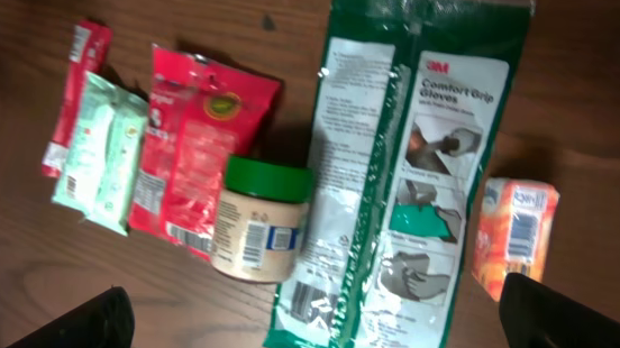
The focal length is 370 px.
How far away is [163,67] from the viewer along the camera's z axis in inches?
12.23

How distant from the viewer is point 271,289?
1.024ft

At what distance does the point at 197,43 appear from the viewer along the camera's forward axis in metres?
0.323

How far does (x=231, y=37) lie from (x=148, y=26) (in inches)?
3.38

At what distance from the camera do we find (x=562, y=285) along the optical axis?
0.257 m

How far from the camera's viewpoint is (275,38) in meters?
0.305

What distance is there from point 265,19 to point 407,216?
0.649ft

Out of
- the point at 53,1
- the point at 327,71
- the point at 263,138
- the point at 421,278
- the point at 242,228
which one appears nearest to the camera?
the point at 242,228

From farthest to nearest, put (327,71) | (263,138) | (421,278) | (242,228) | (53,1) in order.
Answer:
(53,1) → (263,138) → (327,71) → (421,278) → (242,228)

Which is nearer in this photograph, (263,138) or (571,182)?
(571,182)

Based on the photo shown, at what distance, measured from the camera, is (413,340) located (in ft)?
0.898

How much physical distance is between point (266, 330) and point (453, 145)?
216 millimetres

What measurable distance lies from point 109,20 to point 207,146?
0.178 metres

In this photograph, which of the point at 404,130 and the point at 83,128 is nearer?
the point at 404,130

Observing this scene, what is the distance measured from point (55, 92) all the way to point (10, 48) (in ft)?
0.248

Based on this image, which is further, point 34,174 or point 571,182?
point 34,174

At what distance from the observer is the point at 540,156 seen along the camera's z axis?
259 mm

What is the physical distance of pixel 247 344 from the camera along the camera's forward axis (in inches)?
12.55

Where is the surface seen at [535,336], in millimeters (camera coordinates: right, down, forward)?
(49, 35, 78)

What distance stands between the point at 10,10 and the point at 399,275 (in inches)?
18.20

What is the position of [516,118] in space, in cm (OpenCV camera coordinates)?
(14.8, -4.0, 26.2)

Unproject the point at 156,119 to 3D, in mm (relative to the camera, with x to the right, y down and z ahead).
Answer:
(-126, -45, 298)

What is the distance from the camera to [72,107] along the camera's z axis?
13.65 inches
